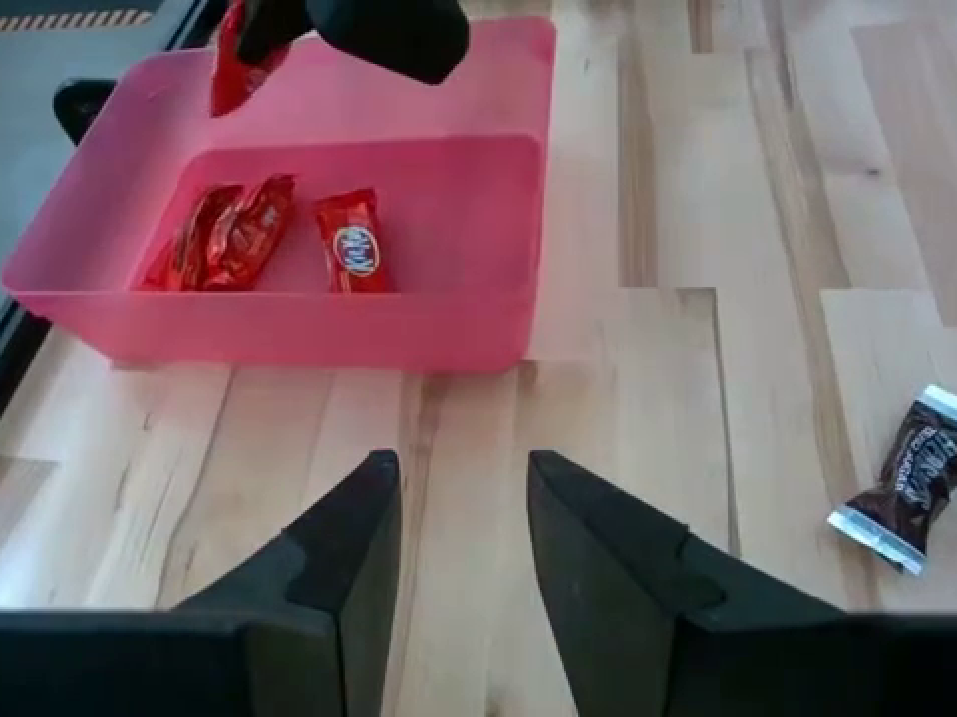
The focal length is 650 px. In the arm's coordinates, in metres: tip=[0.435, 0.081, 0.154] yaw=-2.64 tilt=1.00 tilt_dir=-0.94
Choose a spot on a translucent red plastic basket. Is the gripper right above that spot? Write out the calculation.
Translucent red plastic basket: pixel (345, 126)
Spot straight below the gripper: (522, 668)
Offset right in the picture ≈ -0.073 m
Offset up in the picture ≈ 0.307 m
Picture right, in the arm's axes = (cos(yaw), sin(yaw)) = (cos(-2.64), sin(-2.64)) = (-0.877, -0.481)
Picture up, in the arm's axes = (-sin(yaw), cos(yaw)) = (0.481, -0.877)
Move = offset right × picture right + offset up × picture up = -0.073 × (-0.877, -0.481) + 0.307 × (0.481, -0.877) = (0.212, -0.234) m
Goal = tip + move = (0.435, 0.081) + (0.212, -0.234) = (0.647, -0.153) m
Distance to move = √(0.212² + (-0.234)²) = 0.316 m
Lined up (within 0.02 m)? 0.316 ≥ 0.02, so no
